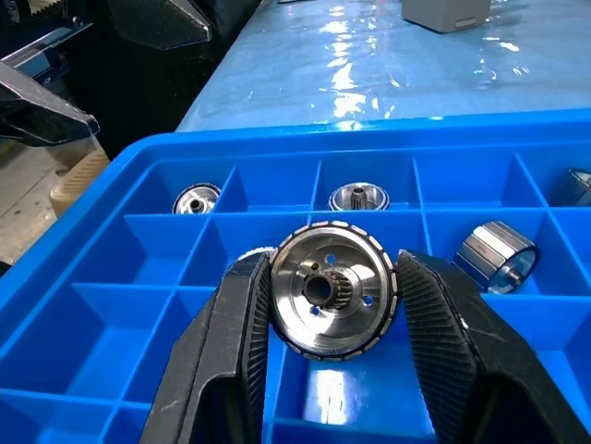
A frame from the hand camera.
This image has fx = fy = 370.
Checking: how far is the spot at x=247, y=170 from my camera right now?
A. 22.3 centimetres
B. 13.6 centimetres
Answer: A. 22.3 centimetres
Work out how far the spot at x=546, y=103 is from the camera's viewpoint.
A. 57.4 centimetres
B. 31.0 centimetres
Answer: B. 31.0 centimetres
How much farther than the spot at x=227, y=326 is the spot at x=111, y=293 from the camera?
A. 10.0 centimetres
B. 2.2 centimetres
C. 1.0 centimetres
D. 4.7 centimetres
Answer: A. 10.0 centimetres
